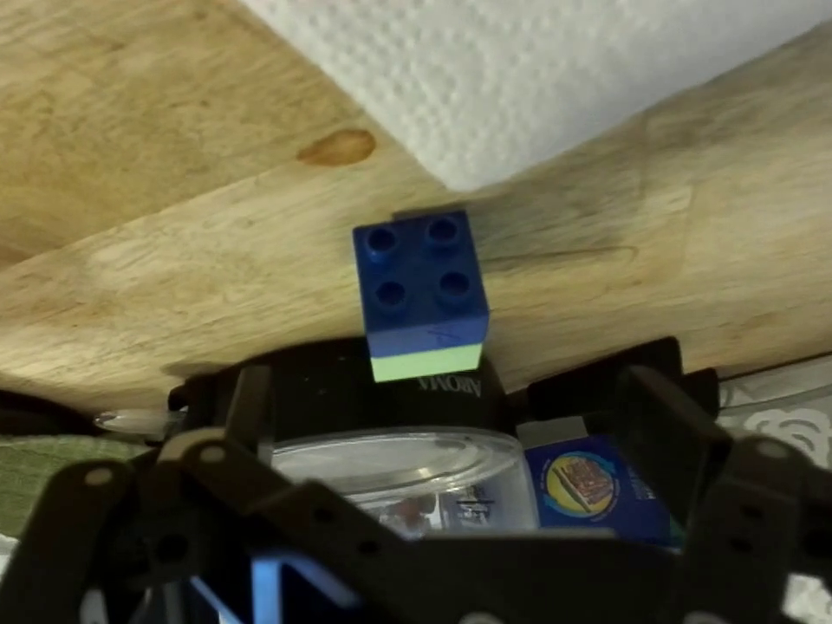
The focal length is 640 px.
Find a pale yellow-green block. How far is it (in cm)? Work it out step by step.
Location: (427, 363)
Endpoints: (372, 370), (480, 355)
Size in pixels = √((480 - 372)² + (370 - 355)²) = 109 px
Real size ≈ 3.2 cm
Distance = focal length · real size / size in pixels = 640 · 3.2 / 109 = 18.8 cm
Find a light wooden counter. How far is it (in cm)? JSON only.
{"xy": [72, 146], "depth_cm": 13.4}
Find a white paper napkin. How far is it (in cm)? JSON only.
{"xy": [531, 68], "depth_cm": 11.8}
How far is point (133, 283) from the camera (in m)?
0.190
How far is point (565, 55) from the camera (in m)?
0.116
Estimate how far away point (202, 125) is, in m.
0.132
